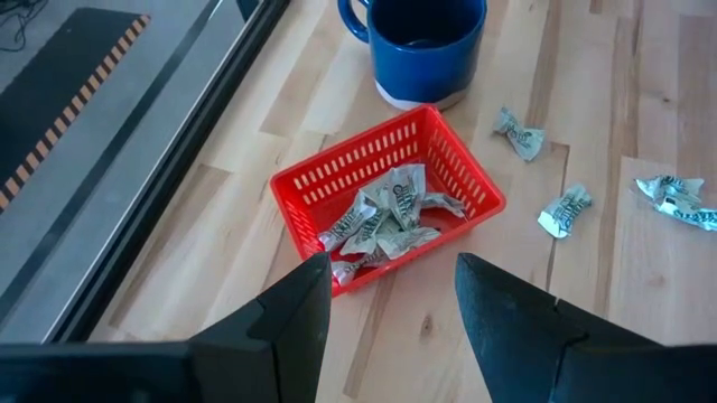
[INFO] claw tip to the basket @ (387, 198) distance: 20.4 cm.
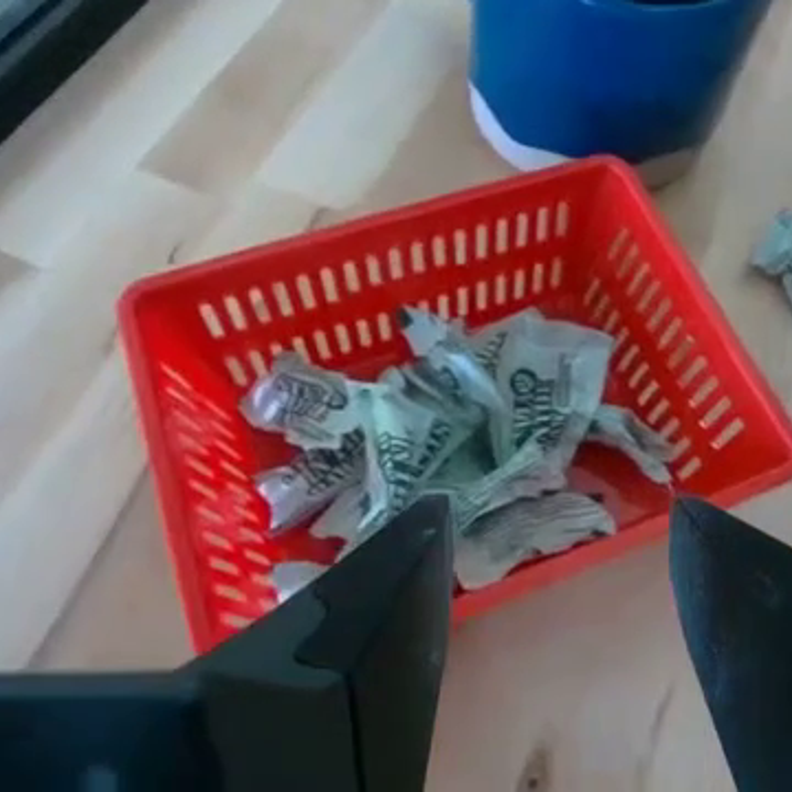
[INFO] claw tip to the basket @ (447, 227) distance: 12.9 cm.
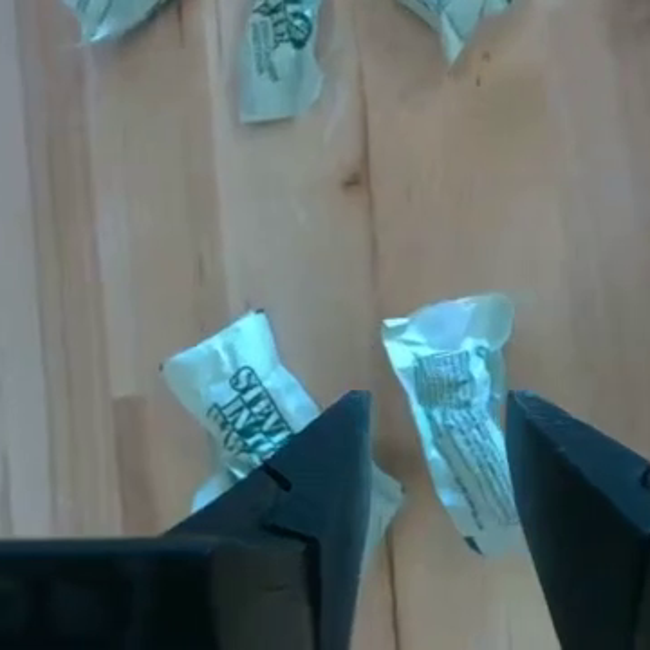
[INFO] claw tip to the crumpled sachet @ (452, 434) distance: 1.9 cm.
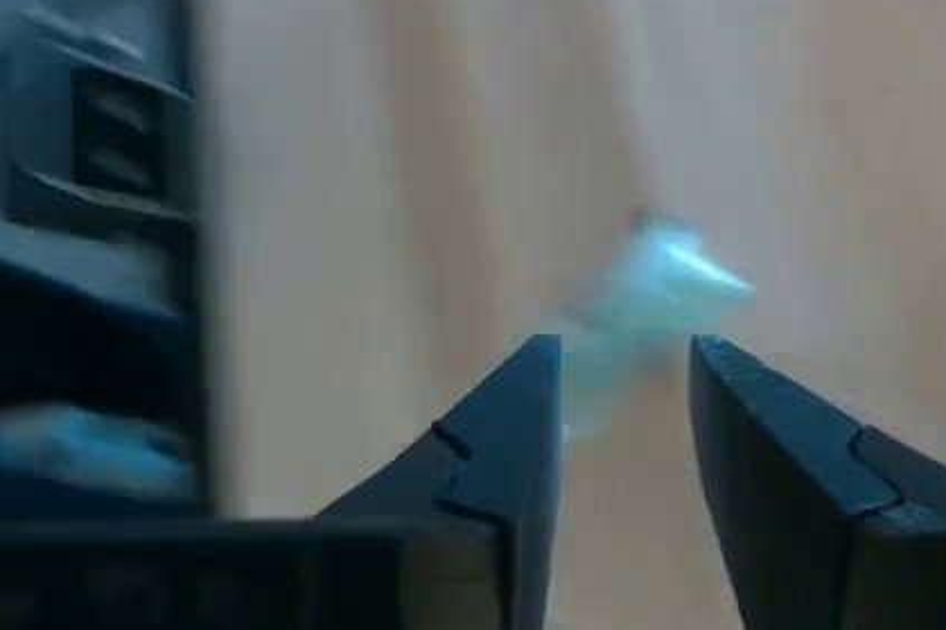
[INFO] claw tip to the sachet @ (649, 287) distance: 5.5 cm.
